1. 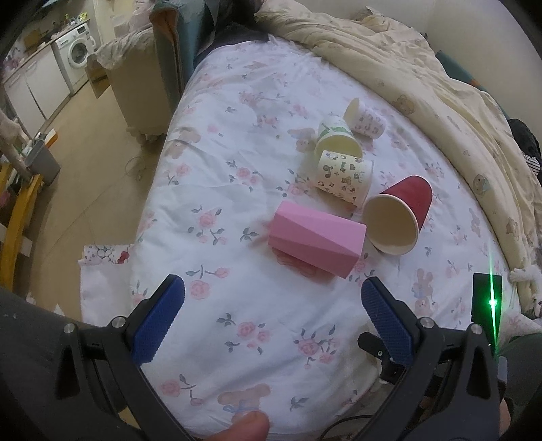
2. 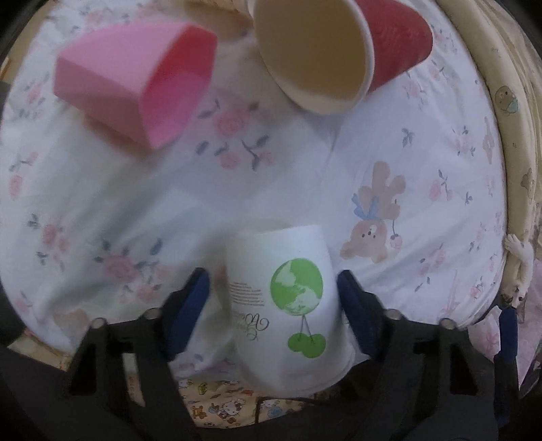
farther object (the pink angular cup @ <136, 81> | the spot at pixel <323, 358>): the spot at pixel <323, 358>
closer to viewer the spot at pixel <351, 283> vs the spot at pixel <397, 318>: the spot at pixel <397, 318>
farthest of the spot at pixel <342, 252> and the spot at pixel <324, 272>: the spot at pixel <342, 252>
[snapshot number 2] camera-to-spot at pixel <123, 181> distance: 105 millimeters
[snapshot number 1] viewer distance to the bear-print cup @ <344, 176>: 246 millimeters
